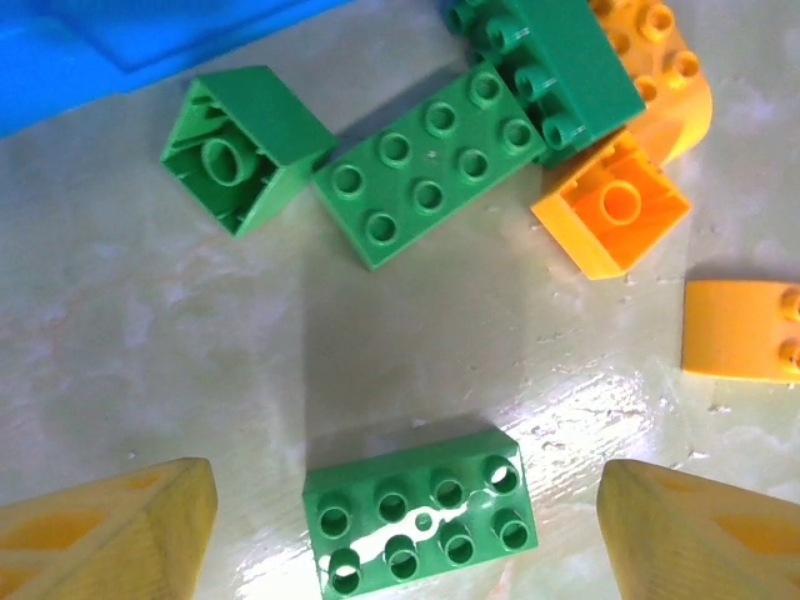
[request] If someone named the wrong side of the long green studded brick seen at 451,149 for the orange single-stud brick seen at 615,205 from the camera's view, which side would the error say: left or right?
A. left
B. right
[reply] A.
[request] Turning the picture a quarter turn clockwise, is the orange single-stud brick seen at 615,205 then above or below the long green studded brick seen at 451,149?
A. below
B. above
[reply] A.
